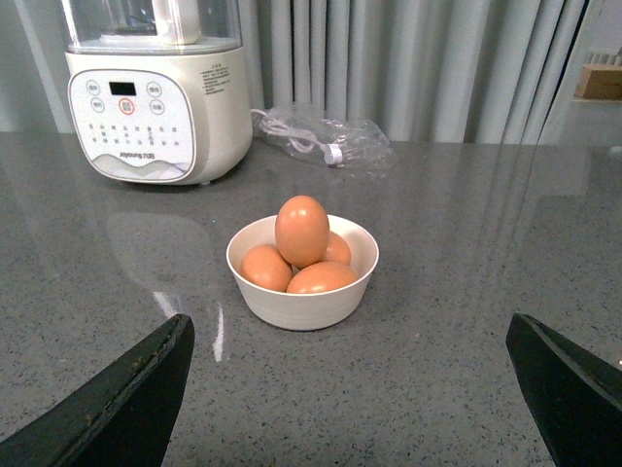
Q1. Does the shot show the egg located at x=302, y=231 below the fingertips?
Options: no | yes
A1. no

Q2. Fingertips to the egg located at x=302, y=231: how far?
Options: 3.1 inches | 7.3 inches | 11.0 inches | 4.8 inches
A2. 7.3 inches

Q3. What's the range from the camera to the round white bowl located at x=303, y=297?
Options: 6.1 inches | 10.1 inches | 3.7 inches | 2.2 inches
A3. 10.1 inches

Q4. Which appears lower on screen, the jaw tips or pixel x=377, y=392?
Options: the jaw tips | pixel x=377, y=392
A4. pixel x=377, y=392

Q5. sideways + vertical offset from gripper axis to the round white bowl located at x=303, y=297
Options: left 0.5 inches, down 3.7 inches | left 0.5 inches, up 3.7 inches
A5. left 0.5 inches, down 3.7 inches

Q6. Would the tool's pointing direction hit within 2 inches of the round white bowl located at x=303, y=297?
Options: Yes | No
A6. No

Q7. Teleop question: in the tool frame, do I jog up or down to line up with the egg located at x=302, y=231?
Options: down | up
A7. down

